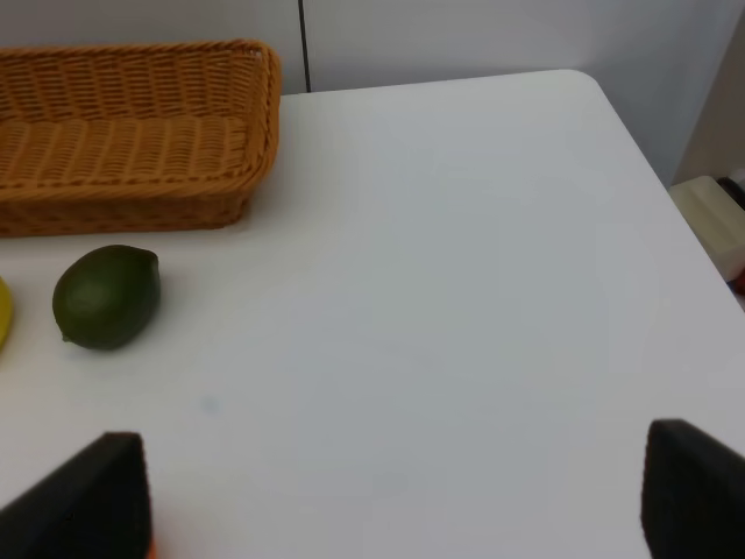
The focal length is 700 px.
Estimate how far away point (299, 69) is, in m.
0.692
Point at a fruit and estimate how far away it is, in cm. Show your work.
Position in the image: (107, 294)
Endpoints: (105, 247), (105, 348)
Apparent size = 348 − 247 = 101 px
True size ≈ 6.8 cm
Depth = focal length × true size / apparent size = 700 × 6.8 / 101 = 47.1 cm
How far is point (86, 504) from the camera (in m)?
0.098
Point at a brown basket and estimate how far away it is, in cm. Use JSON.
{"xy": [141, 136], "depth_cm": 62.9}
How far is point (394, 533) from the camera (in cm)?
37.9
